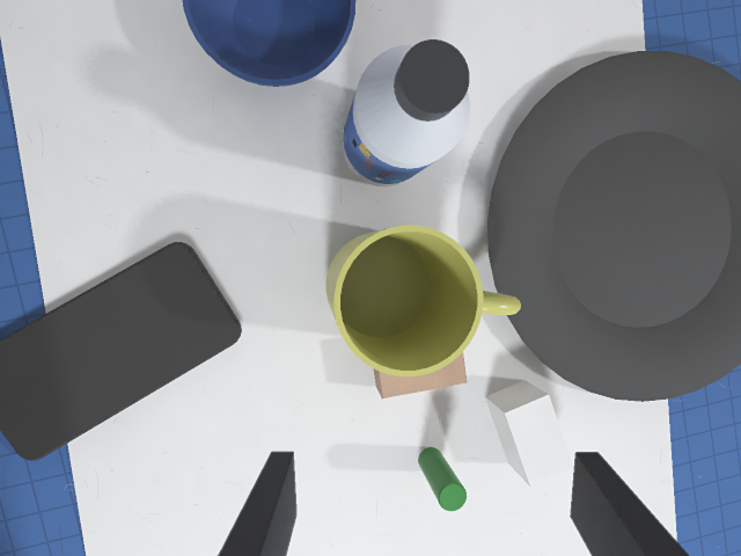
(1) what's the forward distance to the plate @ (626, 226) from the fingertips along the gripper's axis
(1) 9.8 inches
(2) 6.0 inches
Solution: 1
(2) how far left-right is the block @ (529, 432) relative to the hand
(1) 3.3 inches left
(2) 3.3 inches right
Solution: 2
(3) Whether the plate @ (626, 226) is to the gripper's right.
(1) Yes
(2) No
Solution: 1
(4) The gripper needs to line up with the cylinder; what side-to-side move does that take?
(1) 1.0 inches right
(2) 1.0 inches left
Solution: 1
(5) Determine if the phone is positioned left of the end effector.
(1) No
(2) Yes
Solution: 2
